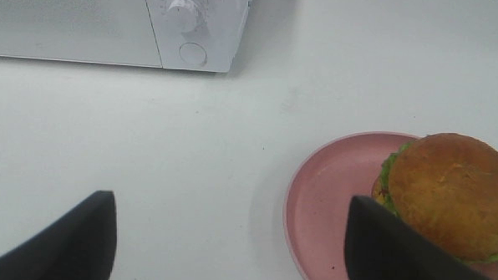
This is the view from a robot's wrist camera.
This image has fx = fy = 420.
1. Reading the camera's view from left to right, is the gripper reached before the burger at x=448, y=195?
yes
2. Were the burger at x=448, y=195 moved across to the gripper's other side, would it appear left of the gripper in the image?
yes
